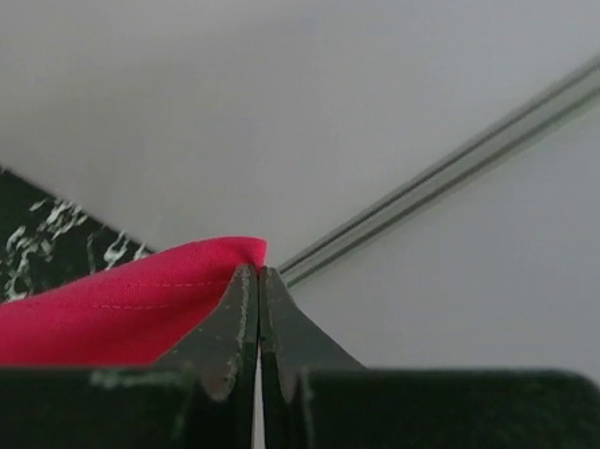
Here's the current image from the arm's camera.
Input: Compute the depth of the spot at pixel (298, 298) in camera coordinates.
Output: around 27.6 inches
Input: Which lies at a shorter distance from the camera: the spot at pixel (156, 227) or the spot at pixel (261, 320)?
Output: the spot at pixel (261, 320)
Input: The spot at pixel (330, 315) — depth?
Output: around 25.0 inches
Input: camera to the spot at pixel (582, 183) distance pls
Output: around 19.0 inches
